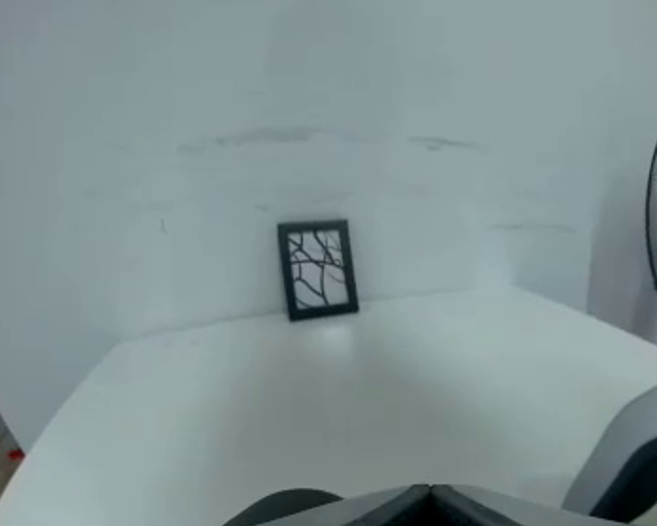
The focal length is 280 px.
depth from camera for the point at (188,322)
[inches] Digits only.
19.3
depth from camera for the point at (481,500)
[inches] Digits only.
2.5
depth from camera for the point at (532,521)
[inches] Digits only.
1.7
depth from camera for the point at (527,481)
[inches] Digits only.
4.6
depth from camera for the point at (392,269)
[inches] Digits only.
20.5
depth from camera for the point at (356,137)
[inches] Digits only.
19.0
How far is the point at (226,197) from me, looking through this camera, in inches? Digits only.
18.6
